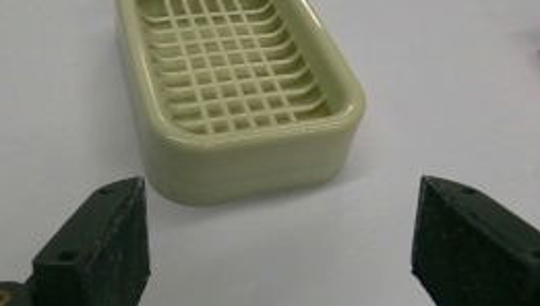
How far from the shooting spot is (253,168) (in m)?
0.17

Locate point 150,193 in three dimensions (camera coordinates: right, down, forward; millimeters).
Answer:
(-48, 16, 174)

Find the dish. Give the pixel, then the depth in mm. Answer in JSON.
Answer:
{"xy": [236, 75], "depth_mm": 206}

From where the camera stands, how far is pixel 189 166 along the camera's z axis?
0.522 ft

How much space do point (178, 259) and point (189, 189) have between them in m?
0.03

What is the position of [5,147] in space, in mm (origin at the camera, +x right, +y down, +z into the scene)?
(-108, -2, 176)

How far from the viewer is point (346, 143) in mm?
180

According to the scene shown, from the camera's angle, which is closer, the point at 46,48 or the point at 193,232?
the point at 193,232

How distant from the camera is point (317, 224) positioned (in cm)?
17.7

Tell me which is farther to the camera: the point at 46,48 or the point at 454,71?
the point at 454,71

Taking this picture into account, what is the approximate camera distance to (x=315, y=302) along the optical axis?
0.513 ft

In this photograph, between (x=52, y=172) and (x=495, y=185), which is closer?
(x=52, y=172)

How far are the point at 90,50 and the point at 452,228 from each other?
0.19m

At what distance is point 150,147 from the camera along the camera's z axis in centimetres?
16.5

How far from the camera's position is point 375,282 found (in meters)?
0.17

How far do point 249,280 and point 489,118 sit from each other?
0.15 meters

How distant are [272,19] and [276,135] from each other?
0.09 m

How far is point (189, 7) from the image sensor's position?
0.23 metres
